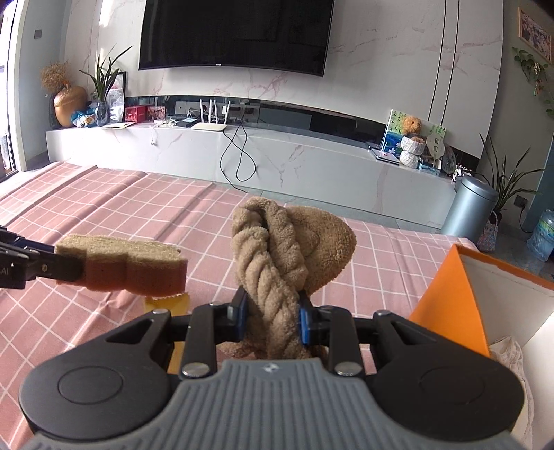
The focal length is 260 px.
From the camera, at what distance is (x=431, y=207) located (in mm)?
1306

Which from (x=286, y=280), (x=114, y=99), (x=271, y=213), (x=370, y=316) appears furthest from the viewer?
(x=114, y=99)

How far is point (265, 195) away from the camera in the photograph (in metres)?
1.403

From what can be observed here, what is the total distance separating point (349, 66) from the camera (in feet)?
3.958

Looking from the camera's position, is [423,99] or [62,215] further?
[423,99]

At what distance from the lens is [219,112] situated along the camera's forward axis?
1.425 meters

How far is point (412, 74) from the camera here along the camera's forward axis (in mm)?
1145

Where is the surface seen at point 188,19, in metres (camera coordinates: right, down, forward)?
(-0.505, -1.266, 1.082)

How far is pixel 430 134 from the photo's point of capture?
1271 millimetres

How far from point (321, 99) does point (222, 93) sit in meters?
0.603

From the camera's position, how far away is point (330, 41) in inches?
45.04

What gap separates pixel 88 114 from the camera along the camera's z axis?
1445mm

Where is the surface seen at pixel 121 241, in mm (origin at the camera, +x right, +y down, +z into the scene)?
(-126, 7, 189)

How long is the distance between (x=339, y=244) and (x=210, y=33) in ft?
5.142

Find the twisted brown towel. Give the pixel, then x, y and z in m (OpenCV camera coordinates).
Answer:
(277,256), at (0.002, 0.012, 0.130)

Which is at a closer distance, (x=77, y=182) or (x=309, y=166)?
(x=77, y=182)

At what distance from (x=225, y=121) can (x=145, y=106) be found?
670 millimetres

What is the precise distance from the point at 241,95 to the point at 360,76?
0.717m

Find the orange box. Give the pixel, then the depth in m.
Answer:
[450,305], 0.157 m
